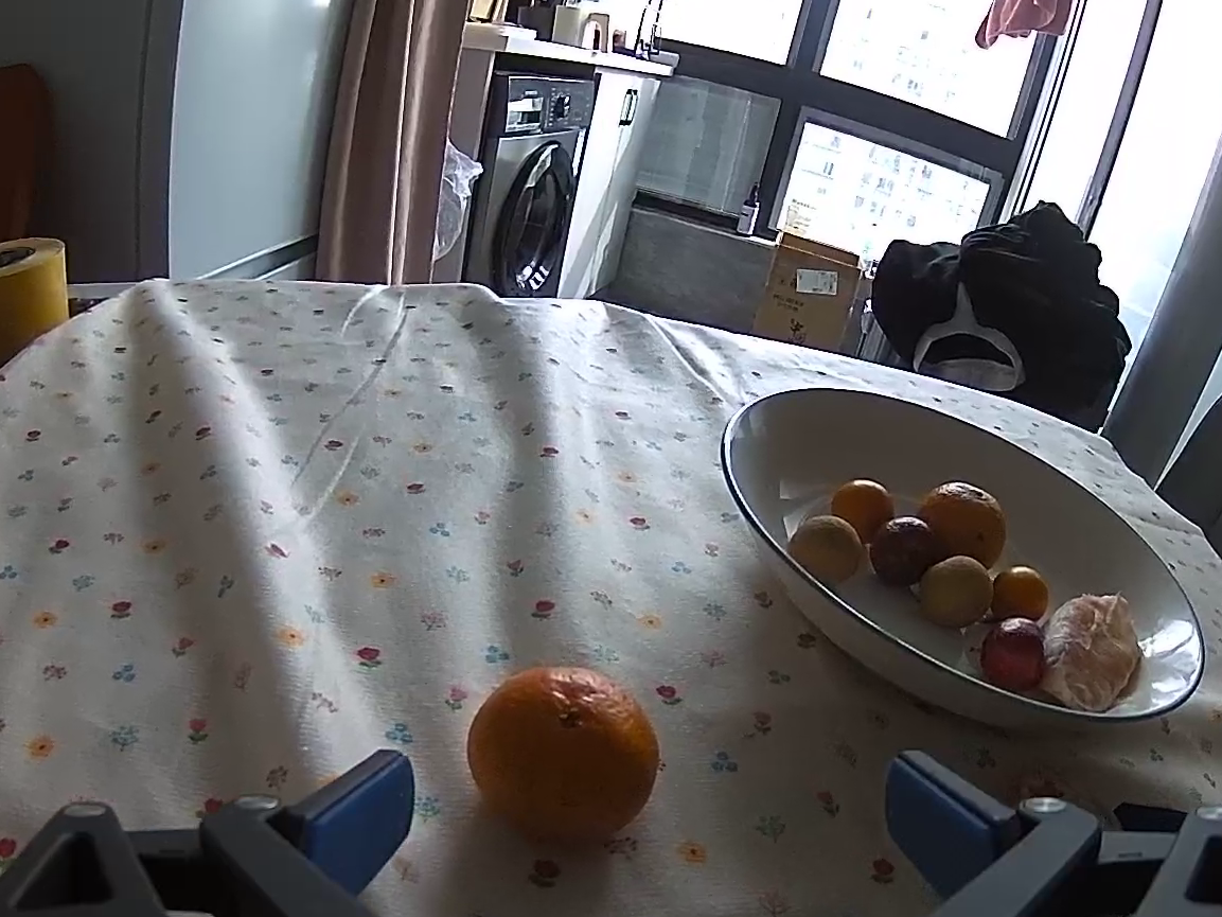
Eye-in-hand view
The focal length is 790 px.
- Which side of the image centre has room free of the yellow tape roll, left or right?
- right
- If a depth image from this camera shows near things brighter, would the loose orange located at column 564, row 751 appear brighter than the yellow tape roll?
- yes
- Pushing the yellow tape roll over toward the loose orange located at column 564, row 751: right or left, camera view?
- right
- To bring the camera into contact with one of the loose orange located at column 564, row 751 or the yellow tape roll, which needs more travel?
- the yellow tape roll
